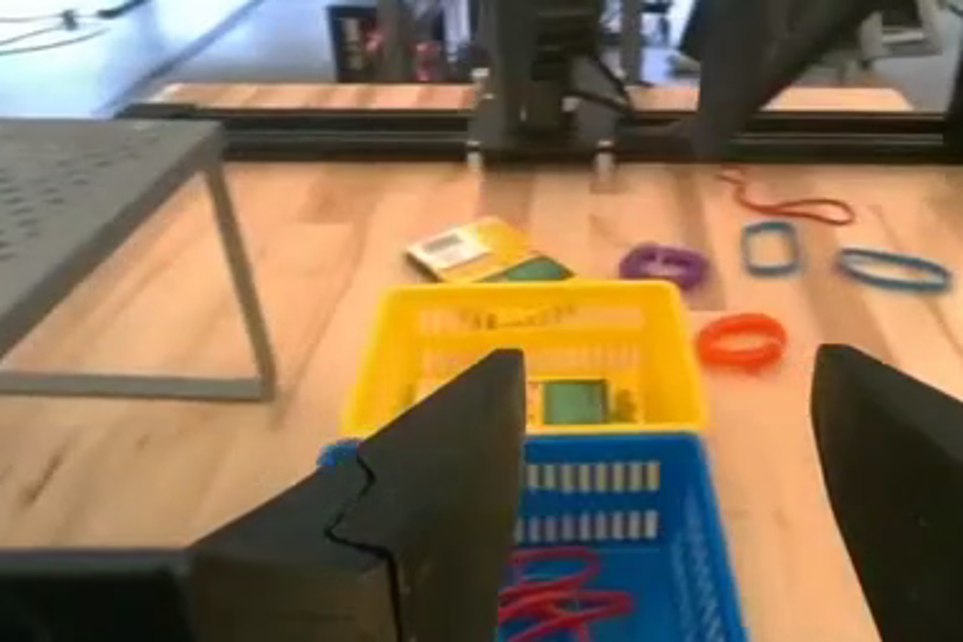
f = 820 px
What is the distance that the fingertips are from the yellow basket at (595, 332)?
Approximately 330mm
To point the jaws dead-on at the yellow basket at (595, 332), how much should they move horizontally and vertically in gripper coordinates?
Left 16mm, down 140mm
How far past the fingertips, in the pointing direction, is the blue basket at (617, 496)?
Approximately 187mm
